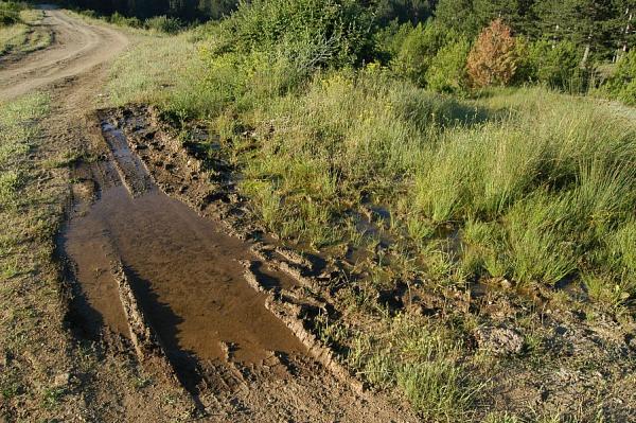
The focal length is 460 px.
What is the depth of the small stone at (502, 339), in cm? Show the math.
Edge pixels: (476, 338), (524, 341)
Real size: about 33.5 cm
Size in pixels = sqrt((524 - 476)^2 + (341 - 338)^2) = 48 px
Distance from the camera = focal length * real size / size in pixels = 460 * 33.5 / 48 = 321.0 cm
